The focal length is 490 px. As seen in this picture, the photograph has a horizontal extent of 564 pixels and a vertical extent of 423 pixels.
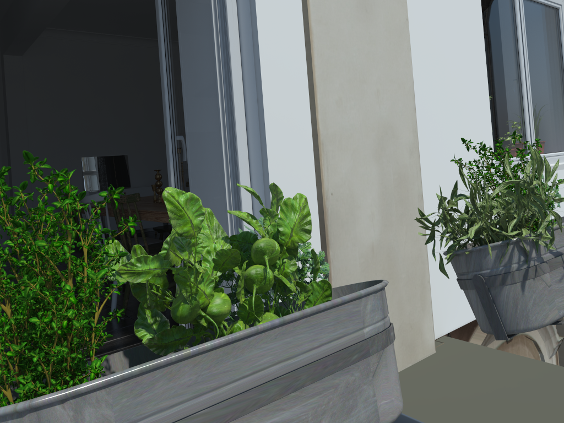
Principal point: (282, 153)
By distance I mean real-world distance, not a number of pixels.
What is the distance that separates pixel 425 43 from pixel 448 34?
0.23 metres

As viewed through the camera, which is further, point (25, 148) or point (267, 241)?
point (25, 148)

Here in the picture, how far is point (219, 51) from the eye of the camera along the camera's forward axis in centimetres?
195

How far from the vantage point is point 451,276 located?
254 cm

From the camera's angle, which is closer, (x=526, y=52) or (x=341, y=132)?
(x=341, y=132)

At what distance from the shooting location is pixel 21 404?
1.15 ft

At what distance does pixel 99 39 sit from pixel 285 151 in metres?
6.47

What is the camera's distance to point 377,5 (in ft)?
7.06

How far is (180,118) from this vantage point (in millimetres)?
14384

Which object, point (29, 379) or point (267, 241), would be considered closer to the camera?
point (29, 379)

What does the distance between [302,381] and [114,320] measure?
9.92ft

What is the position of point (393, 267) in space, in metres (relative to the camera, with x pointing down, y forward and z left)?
(0.49, 2.11, -0.49)

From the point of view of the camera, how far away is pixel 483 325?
866mm

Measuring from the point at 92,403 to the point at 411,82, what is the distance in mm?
2110

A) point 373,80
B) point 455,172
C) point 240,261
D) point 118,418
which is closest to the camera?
point 118,418

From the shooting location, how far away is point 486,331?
86 cm

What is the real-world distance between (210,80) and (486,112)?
524 inches

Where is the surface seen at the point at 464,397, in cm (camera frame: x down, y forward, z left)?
(92, 183, -69)

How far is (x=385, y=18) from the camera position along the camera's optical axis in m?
2.18

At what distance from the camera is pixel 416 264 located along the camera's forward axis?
221cm

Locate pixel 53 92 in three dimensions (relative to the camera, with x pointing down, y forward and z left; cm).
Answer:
(-88, 700, 329)

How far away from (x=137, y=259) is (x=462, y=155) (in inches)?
97.7

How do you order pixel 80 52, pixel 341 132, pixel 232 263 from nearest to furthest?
pixel 232 263 → pixel 341 132 → pixel 80 52
